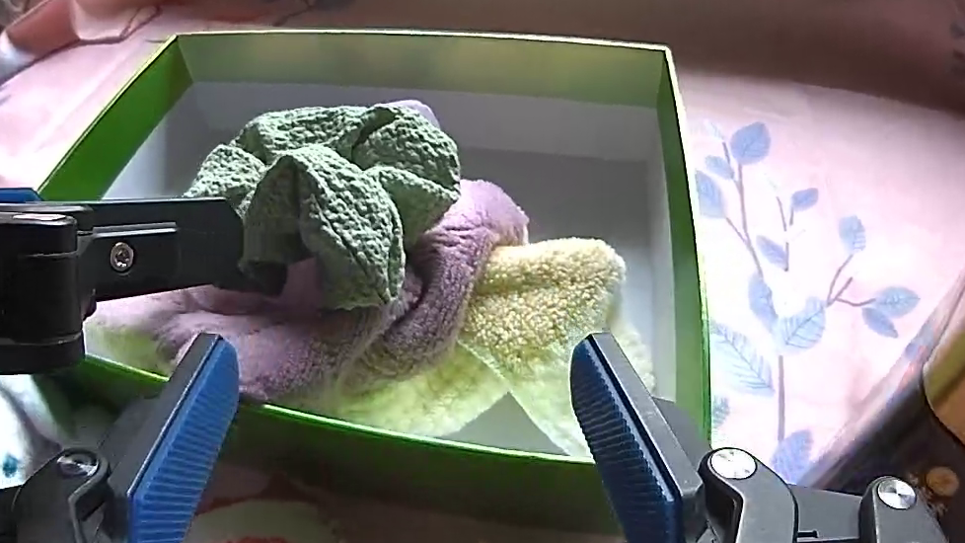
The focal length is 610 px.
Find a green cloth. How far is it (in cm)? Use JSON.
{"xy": [343, 188], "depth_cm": 17.3}
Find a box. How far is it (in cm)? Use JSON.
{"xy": [573, 125], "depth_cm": 30.5}
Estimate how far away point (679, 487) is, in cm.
7.1
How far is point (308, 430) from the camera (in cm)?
15.7
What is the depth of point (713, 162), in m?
0.306
